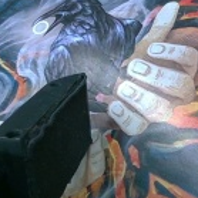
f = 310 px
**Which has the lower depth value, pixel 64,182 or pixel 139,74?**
Pixel 64,182.

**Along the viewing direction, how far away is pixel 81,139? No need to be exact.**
Around 9 centimetres.

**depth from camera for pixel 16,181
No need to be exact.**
Around 7 centimetres.

